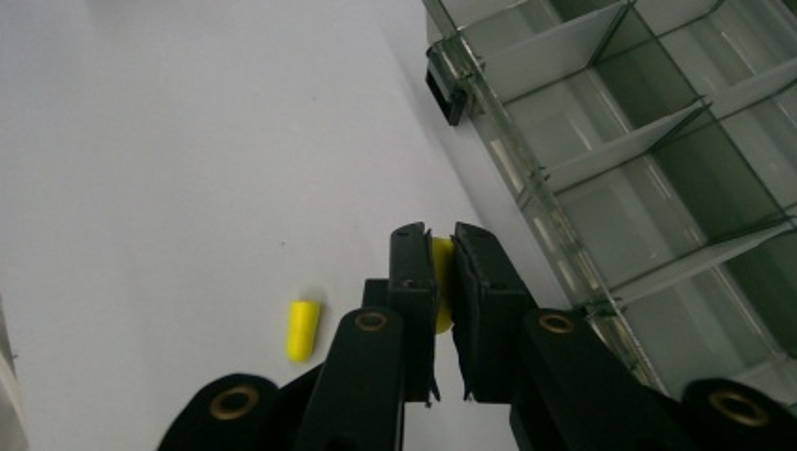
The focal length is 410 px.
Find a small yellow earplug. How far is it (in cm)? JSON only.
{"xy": [305, 309], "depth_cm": 16.5}
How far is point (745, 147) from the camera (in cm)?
17.6
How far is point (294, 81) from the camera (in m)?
0.20
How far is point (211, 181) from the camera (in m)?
0.20
